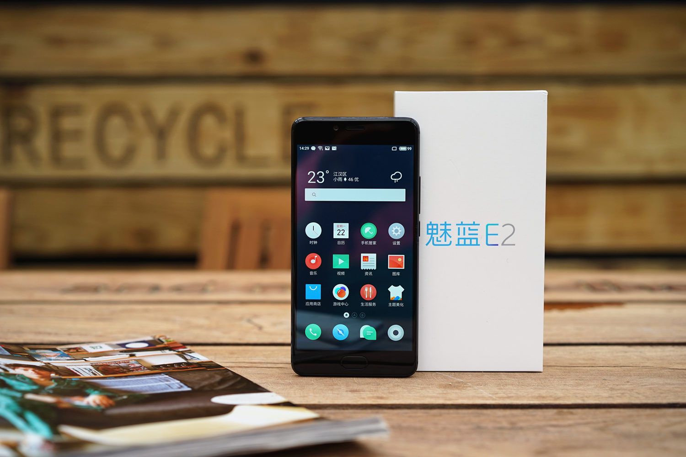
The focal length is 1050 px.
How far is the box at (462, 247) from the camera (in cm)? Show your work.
Opposite edges: (471, 92), (471, 371)
Actual size across the line of sight ≈ 17.4 cm
Size in the image = 371 − 92 = 279 px
Distance = focal length × actual size / size in the image = 1050 × 17.4 / 279 = 65.5 cm
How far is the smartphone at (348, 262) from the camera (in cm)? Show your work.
Opposite edges: (354, 117), (354, 375)
Actual size across the line of sight ≈ 15.3 cm
Size in the image = 375 − 117 = 258 px
Distance = focal length × actual size / size in the image = 1050 × 15.3 / 258 = 62.3 cm
